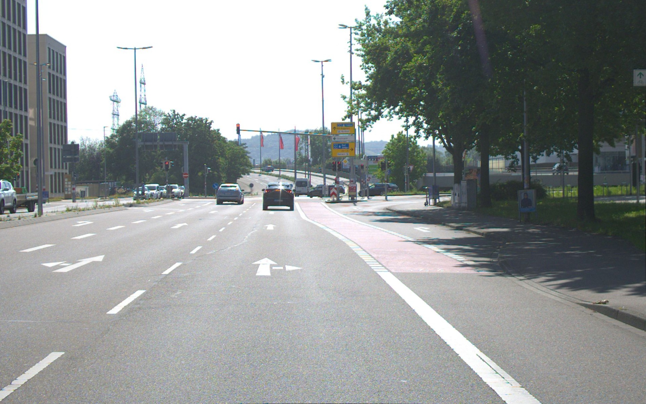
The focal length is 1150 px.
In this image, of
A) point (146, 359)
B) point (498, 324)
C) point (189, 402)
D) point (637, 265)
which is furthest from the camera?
point (637, 265)

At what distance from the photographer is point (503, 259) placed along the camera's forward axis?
2502cm

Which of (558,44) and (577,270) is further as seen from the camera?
(558,44)

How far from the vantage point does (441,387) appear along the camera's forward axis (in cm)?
868

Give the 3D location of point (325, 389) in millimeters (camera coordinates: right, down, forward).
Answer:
(37, 1424, 8617)

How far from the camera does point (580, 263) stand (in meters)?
21.3

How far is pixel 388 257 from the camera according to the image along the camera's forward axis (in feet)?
81.8

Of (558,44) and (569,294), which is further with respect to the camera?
(558,44)

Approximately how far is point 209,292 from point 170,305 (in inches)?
66.2

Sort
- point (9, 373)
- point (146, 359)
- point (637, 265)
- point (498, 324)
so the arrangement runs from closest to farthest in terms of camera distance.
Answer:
point (9, 373)
point (146, 359)
point (498, 324)
point (637, 265)

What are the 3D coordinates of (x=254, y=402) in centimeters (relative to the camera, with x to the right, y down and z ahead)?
(-47, 144, 816)

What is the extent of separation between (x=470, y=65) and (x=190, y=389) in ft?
95.5

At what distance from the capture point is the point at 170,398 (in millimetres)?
8118

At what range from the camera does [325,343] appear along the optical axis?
11067 mm

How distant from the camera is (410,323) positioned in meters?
12.6

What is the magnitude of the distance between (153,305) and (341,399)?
22.1 ft

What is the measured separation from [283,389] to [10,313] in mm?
5665

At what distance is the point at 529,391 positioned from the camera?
852 cm

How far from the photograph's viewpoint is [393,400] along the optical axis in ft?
26.7

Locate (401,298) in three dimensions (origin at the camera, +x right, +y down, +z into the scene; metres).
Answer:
(1.08, 1.34, 15.46)

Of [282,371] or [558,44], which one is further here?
[558,44]

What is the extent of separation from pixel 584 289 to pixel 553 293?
1.74 feet

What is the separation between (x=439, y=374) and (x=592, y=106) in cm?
3174
